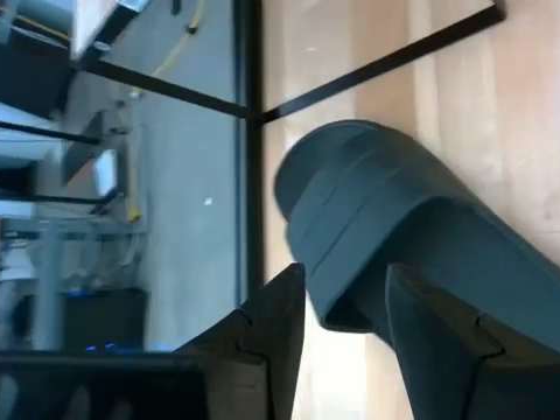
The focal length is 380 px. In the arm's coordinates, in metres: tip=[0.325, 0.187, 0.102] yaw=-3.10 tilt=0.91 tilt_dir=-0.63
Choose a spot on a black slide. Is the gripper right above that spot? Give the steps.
Black slide: at (439, 244)
Spot straight below the gripper: (488, 277)
Error right in the image: about -0.018 m
Error up in the image: about 0.016 m
Image right, in the arm's axes = (cos(yaw), sin(yaw)) = (cos(-3.10), sin(-3.10)) = (-0.999, -0.042)
Image up, in the arm's axes = (-sin(yaw), cos(yaw)) = (0.042, -0.999)
Move = error right * image right + error up * image up = -0.018 * (-0.999, -0.042) + 0.016 * (0.042, -0.999) = (0.019, -0.015) m
New position = tip + move = (0.325, 0.187) + (0.019, -0.015) = (0.344, 0.172) m
Length of the move = sqrt(0.019^2 + (-0.015)^2) = 0.024 m
Lined up (within 0.02 m)? 0.024 >= 0.02, so no
